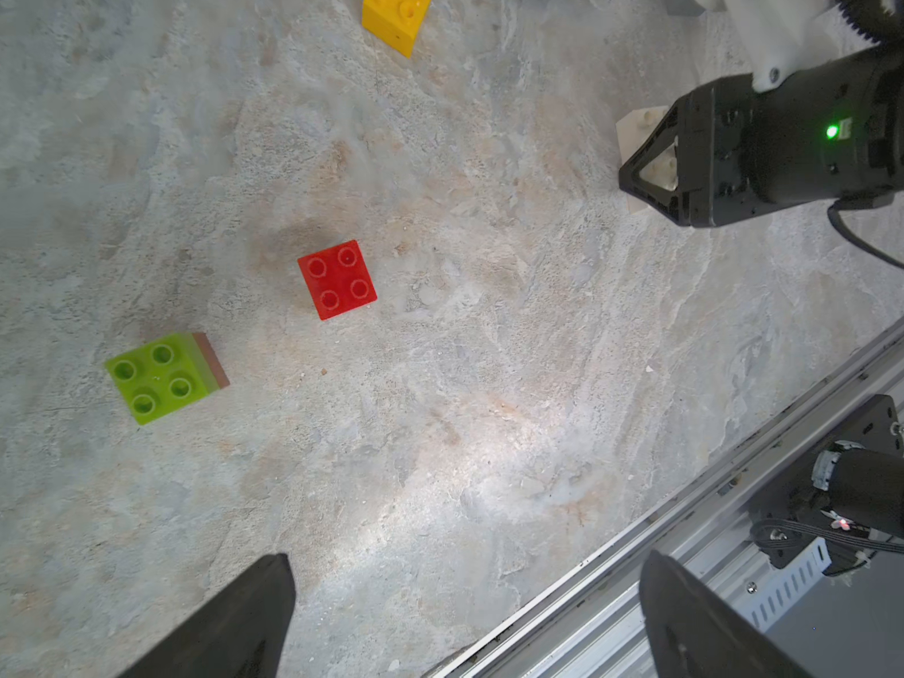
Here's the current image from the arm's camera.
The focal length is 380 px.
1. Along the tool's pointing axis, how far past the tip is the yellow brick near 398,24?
Approx. 20.8 centimeters.
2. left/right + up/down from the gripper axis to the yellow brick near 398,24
Left by 3.9 centimeters; up by 14.4 centimeters.
